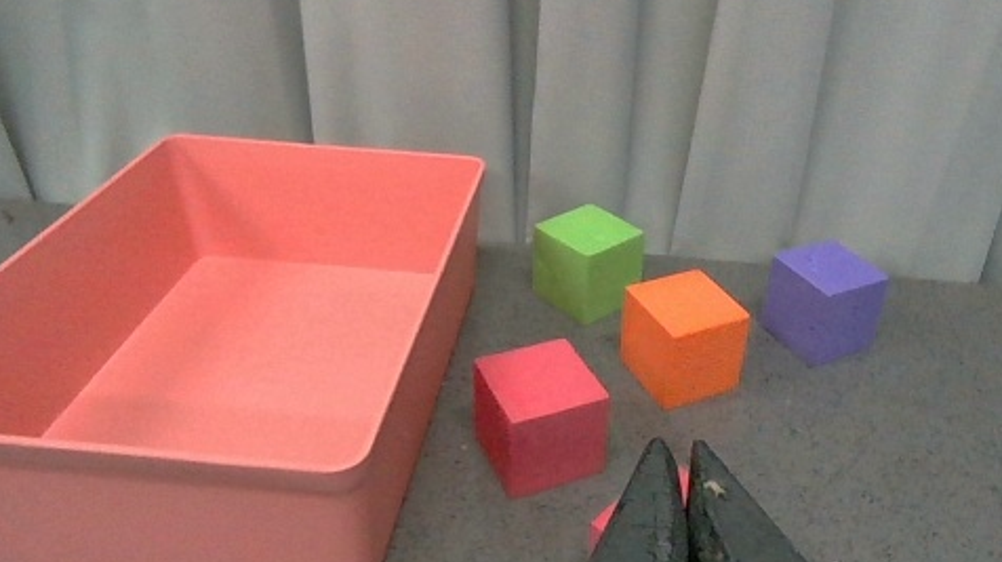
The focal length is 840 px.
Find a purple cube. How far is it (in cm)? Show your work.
Pixel: (826, 295)
Edges: (766, 291), (879, 314)
Size in the image = √((879 − 766)² + (314 − 291)²) = 115 px
Real size ≈ 8.2 cm
Depth = focal length × real size / size in the image = 840 × 8.2 / 115 = 59.9 cm
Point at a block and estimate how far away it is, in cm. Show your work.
Pixel: (539, 405)
Edges: (526, 348), (560, 485)
Size in the image = √((560 − 526)² + (485 − 348)²) = 141 px
Real size ≈ 8.1 cm
Depth = focal length × real size / size in the image = 840 × 8.1 / 141 = 48.3 cm
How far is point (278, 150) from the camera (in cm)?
62.2
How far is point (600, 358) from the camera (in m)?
0.60
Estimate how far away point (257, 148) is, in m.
0.62
